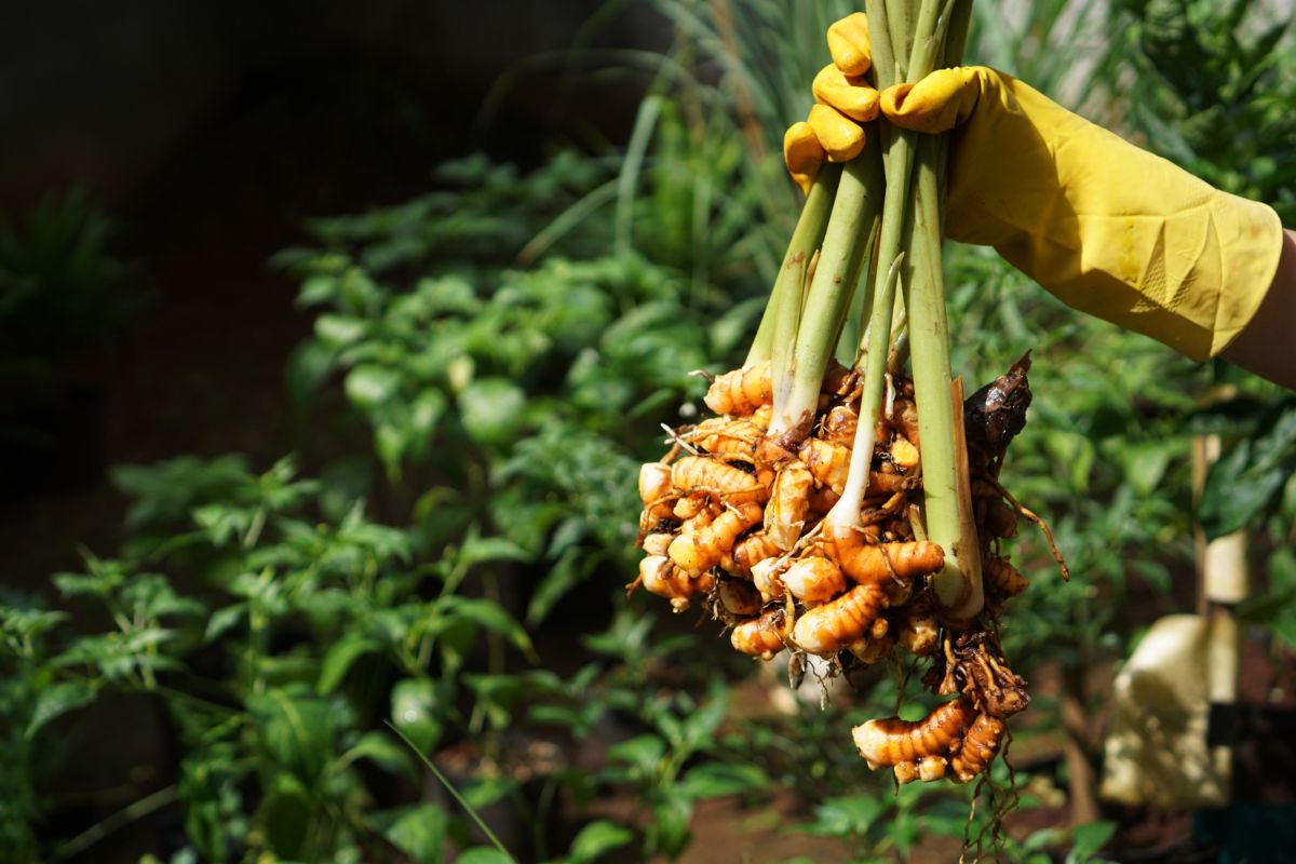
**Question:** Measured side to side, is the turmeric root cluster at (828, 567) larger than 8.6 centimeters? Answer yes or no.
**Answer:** Yes

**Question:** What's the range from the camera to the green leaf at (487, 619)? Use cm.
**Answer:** 143.7 centimeters

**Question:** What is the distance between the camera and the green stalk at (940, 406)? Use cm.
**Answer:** 83.9 centimeters

